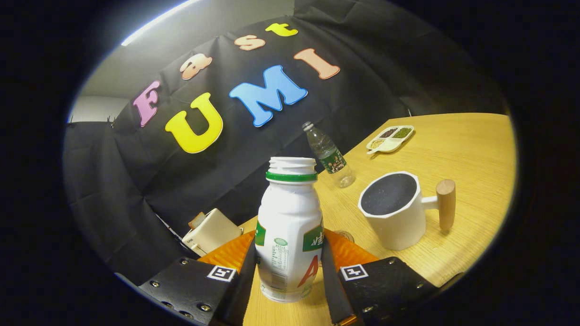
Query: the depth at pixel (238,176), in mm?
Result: ~702 mm
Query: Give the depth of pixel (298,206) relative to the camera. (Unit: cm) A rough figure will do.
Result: ~9 cm
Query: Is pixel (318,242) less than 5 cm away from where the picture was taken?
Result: No
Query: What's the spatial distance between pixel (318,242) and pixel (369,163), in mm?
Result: ~426 mm
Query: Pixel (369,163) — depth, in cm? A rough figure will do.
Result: ~45 cm
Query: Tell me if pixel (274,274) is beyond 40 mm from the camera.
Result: Yes
